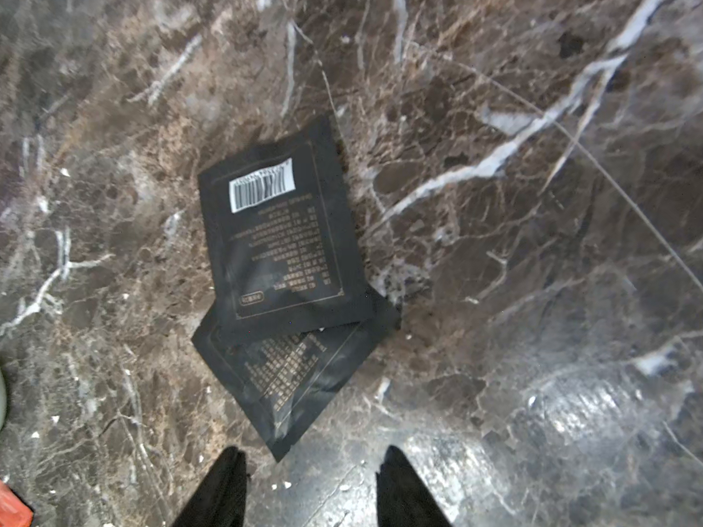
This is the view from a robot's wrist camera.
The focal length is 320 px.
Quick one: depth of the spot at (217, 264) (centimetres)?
The spot at (217, 264) sits about 16.3 cm away.

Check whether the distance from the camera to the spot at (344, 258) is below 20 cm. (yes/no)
yes

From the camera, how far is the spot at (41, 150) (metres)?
Approximately 0.204 m.

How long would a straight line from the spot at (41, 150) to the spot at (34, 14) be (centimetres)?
9.2 cm

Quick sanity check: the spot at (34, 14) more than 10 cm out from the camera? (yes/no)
yes

